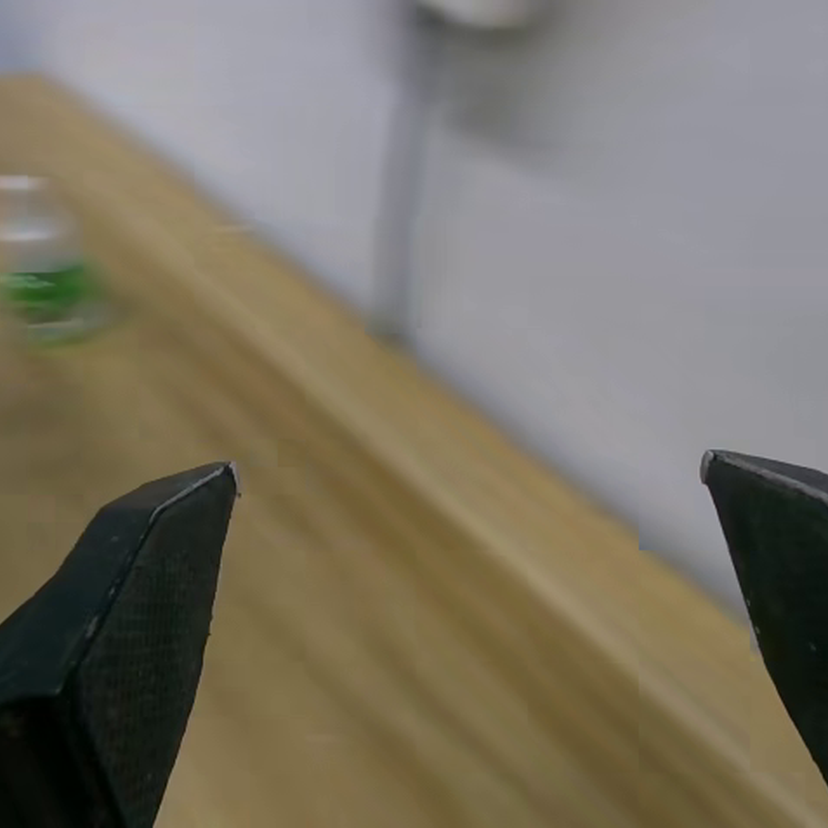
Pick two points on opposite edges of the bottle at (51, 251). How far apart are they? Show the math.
Physical size ~ 3.5 cm
Opposite edges: (2, 268), (78, 243)
Size in pixels = sqrt((78 - 2)**2 + (268 - 243)**2) = 80 px
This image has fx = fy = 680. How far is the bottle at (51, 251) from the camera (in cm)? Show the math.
Distance from the camera = focal length * physical size / size in pixels = 680 * 3.5 / 80 = 29.8 cm
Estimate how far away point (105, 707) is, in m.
0.061
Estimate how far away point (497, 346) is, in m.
0.322
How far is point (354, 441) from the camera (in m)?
0.310
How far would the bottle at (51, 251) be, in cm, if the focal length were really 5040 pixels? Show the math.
Distance from the camera = focal length * physical size / size in pixels = 5040 * 3.5 / 80 = 220.5 cm
